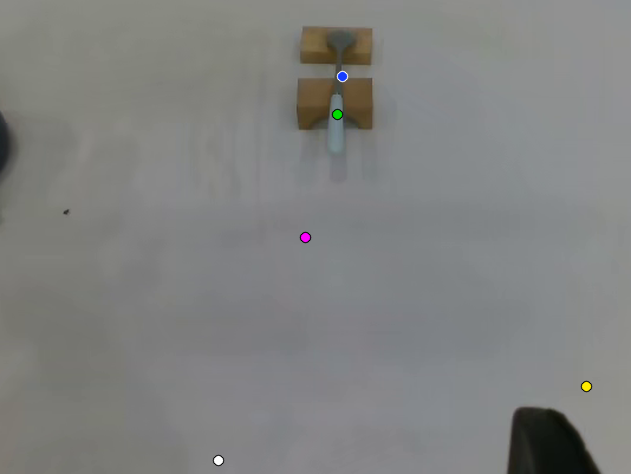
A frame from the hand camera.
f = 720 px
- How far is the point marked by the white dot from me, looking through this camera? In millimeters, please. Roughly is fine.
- ~455 mm
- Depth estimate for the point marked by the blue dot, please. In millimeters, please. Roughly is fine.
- ~619 mm
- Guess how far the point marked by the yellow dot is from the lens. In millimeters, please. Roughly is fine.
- ~472 mm
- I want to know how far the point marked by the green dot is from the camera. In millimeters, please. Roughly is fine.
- ~560 mm
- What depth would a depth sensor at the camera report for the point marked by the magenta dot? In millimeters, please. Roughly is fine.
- ~538 mm
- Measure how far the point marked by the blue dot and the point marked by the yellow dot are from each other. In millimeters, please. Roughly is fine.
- ~319 mm
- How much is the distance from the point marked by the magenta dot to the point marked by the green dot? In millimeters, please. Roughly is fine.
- ~101 mm
